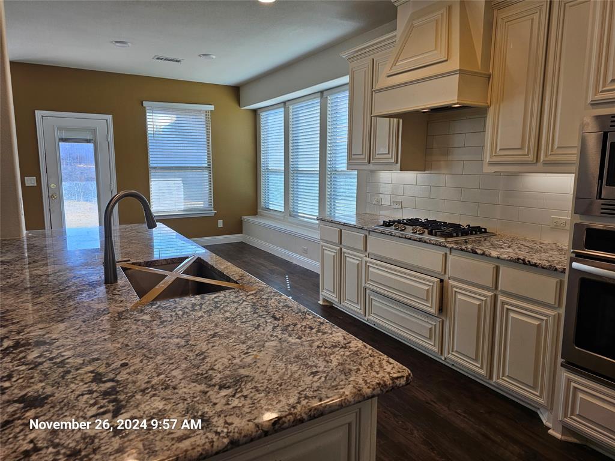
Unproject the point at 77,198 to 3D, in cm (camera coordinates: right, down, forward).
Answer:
(-335, -47, 577)

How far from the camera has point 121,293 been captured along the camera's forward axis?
1483mm

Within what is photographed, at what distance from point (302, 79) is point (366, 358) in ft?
15.2

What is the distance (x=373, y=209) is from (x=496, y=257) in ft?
6.45

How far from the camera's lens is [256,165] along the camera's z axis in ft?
23.6

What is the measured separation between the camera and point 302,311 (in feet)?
4.30

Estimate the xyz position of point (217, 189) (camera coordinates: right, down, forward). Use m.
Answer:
(-1.57, -0.71, 6.91)

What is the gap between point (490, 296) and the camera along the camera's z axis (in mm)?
2330

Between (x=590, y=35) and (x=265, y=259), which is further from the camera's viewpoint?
(x=265, y=259)

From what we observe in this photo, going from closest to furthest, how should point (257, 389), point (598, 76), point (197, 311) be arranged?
point (257, 389)
point (197, 311)
point (598, 76)

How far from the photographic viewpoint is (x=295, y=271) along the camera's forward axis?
17.4 feet

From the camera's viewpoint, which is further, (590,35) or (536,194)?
(536,194)

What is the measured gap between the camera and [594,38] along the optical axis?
1776mm

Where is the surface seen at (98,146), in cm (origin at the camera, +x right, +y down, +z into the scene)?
(-307, -123, 580)

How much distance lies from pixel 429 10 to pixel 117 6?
2562 mm

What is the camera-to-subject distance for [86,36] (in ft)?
13.6

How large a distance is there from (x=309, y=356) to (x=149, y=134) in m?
6.05

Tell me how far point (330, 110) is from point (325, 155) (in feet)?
1.83

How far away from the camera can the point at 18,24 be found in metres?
3.77

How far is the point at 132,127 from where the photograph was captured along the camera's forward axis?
238 inches

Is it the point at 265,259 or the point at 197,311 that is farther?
the point at 265,259

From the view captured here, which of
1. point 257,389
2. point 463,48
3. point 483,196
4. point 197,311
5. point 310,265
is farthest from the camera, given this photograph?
point 310,265

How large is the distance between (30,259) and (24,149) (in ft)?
14.3
